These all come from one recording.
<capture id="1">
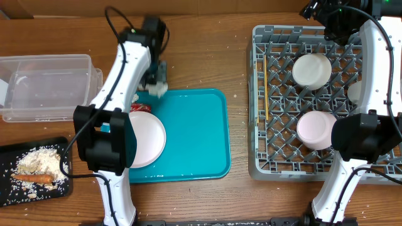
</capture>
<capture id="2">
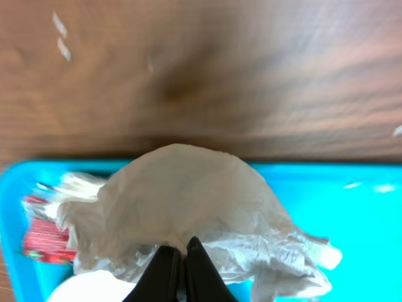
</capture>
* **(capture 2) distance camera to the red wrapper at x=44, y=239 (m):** 0.189
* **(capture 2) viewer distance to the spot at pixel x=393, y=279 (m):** 0.194
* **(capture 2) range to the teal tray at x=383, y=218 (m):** 0.182
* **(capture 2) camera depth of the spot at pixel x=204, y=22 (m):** 0.162
